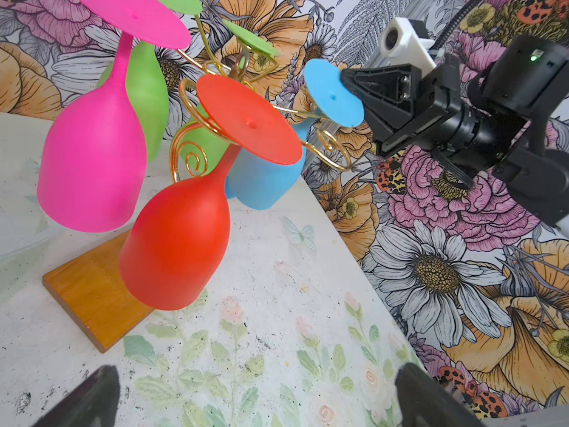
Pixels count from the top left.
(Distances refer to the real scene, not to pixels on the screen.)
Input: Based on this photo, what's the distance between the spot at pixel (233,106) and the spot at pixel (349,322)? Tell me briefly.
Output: 0.587 m or so.
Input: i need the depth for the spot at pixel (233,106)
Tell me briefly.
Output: 0.175 m or so.
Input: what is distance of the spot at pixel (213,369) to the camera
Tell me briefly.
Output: Roughly 0.411 m from the viewpoint.
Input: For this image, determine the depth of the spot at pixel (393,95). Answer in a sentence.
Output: Its depth is about 0.317 m.
